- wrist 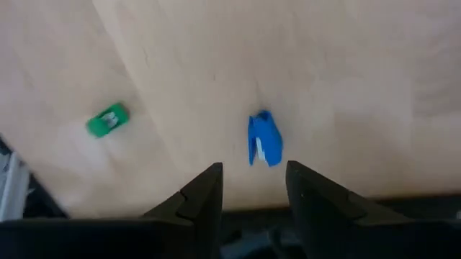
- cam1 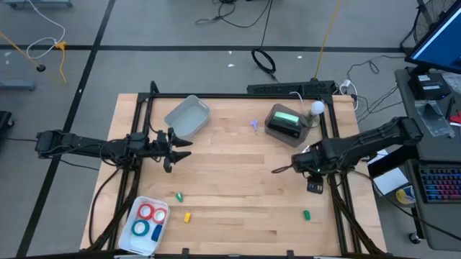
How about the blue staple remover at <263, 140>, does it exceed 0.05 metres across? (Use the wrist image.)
no
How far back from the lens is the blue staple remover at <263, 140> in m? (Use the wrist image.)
0.165
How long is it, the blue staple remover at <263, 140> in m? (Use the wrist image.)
0.038
